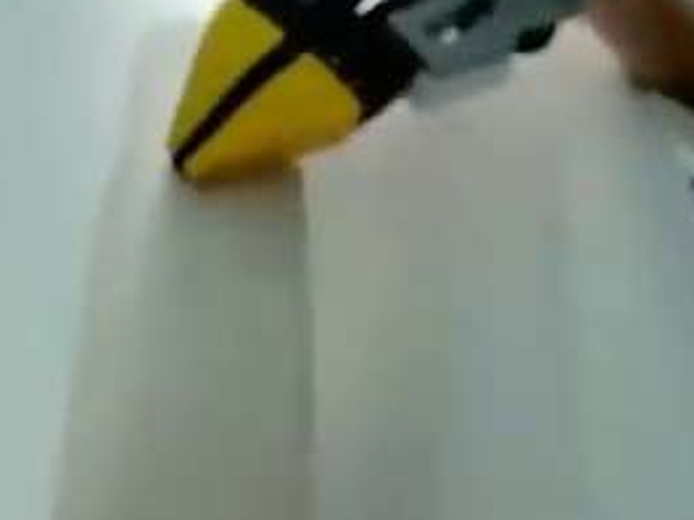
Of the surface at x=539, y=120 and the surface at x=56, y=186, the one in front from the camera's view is the surface at x=56, y=186.
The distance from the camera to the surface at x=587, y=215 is 234 millimeters.
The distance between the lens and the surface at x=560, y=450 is 166 millimeters.
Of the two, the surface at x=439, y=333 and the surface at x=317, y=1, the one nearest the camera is the surface at x=317, y=1.
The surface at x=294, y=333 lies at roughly 157 millimeters from the camera.
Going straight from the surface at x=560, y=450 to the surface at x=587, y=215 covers 112 millimeters.
